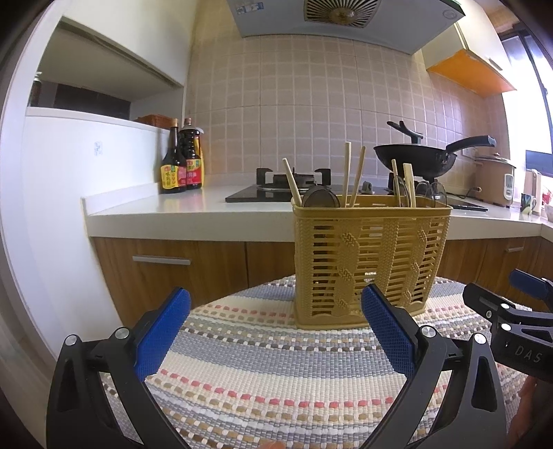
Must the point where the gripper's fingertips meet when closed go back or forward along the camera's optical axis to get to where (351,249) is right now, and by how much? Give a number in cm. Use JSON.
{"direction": "forward", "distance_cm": 6.5}

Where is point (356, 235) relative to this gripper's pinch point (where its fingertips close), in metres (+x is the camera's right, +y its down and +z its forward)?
(0.076, -0.029, 0.060)

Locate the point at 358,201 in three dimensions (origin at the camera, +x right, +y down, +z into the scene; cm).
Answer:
(10.2, -3.4, 25.0)

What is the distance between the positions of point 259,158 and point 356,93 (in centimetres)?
55.2

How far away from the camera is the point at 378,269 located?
7.89 inches

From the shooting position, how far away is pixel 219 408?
131mm

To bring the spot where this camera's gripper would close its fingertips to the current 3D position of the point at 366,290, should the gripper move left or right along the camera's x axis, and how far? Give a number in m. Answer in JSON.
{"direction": "right", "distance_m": 0.049}

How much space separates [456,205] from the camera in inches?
16.57

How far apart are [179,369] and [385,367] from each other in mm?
211

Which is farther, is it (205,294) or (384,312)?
(205,294)

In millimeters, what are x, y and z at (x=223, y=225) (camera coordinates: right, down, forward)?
(-86, -7, 337)

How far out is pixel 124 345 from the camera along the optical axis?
0.055m

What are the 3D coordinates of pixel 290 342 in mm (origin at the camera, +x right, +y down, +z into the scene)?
(15, 127, 213)

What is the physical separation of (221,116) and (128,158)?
481mm

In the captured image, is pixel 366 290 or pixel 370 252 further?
pixel 370 252

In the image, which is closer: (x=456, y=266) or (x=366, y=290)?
(x=366, y=290)

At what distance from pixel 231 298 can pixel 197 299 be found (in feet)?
0.489

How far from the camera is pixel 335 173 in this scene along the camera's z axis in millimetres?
886

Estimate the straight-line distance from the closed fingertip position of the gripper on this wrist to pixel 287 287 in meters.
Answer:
0.200

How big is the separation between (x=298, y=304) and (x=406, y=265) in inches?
5.08

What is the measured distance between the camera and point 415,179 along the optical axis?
61.0 centimetres

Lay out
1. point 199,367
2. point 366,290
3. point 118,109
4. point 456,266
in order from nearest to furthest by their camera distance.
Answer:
point 366,290, point 199,367, point 456,266, point 118,109

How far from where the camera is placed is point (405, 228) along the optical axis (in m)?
0.185

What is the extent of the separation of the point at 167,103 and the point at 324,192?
3.279ft

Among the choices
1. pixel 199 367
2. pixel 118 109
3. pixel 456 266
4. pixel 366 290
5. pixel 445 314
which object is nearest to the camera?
pixel 366 290

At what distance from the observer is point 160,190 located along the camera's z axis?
691 mm

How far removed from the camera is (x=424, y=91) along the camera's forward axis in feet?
2.378
